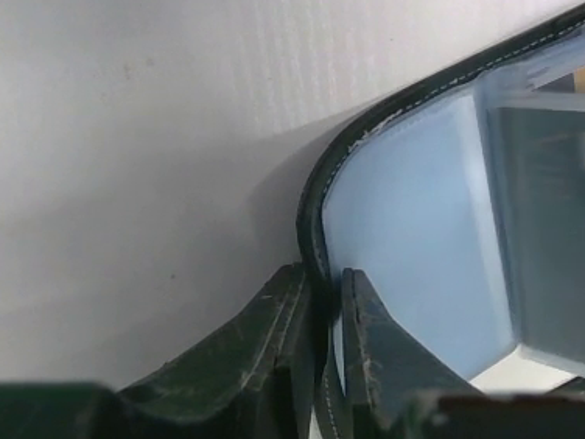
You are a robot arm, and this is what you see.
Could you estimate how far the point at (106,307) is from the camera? 0.137m
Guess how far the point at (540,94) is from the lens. 0.148m
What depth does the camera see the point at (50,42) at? 0.112m
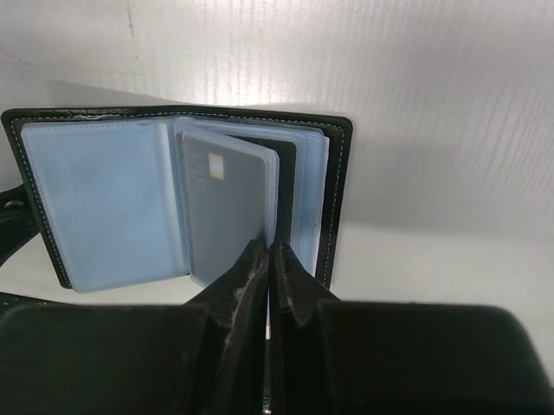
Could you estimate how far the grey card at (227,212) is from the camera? 0.159m
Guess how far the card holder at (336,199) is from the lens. 0.170m
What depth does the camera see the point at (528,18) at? 0.127m
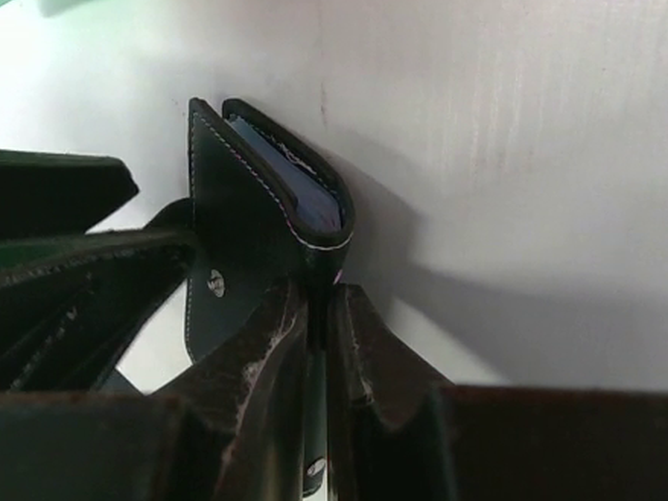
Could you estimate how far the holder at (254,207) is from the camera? 0.149m
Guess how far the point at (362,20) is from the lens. 0.131m
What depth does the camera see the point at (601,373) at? 0.119m
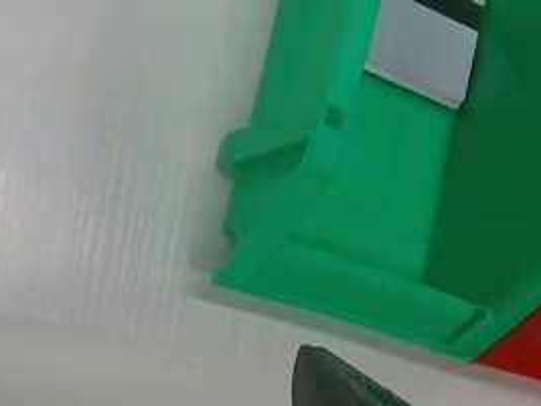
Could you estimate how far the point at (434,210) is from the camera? 0.379m
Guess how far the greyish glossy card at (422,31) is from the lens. 0.375m
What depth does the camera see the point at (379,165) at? 0.367m
